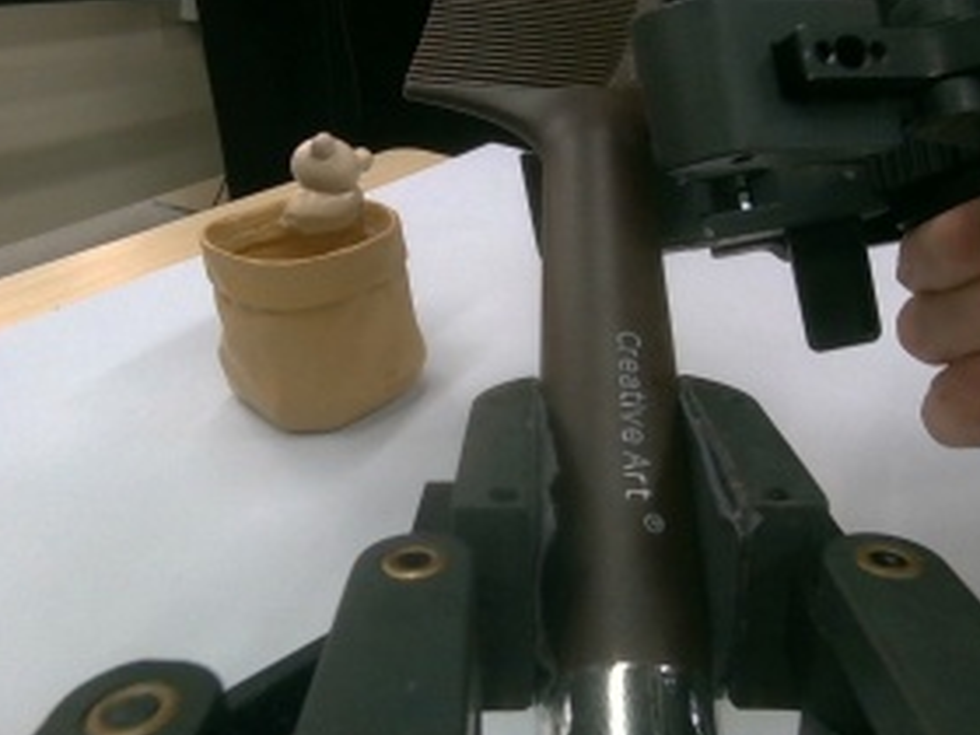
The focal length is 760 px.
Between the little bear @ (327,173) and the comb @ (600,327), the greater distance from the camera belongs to the little bear.
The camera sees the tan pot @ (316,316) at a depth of 28.3 cm.
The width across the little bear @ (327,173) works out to 2.6 cm.
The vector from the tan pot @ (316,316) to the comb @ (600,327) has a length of 21.6 cm.
